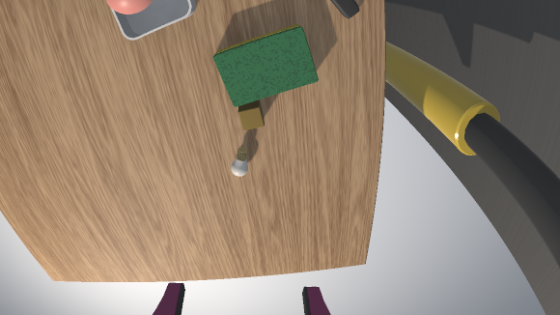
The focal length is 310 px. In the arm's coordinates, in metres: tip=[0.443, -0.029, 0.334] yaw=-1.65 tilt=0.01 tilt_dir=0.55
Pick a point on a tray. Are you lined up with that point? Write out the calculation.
Tray: pixel (164, 0)
Going straight down, the gripper lands at: (251, 91)
Gap right in the image ~ -0.103 m
Gap up in the image ~ 0.106 m
Image right, in the arm's axes = (cos(yaw), sin(yaw)) = (cos(-1.65), sin(-1.65)) = (-0.079, -0.997)
Image up, in the arm's axes = (-sin(yaw), cos(yaw)) = (0.997, -0.079)
Move = gap right * image right + gap up * image up = -0.103 * (-0.079, -0.997) + 0.106 * (0.997, -0.079) = (0.114, 0.094) m
Target = tip + move = (0.443, -0.029) + (0.114, 0.094) = (0.557, 0.065) m
Length of the move = sqrt(0.114**2 + 0.094**2) = 0.148 m
Lined up (within 0.02 m)? 0.148 >= 0.02, so no
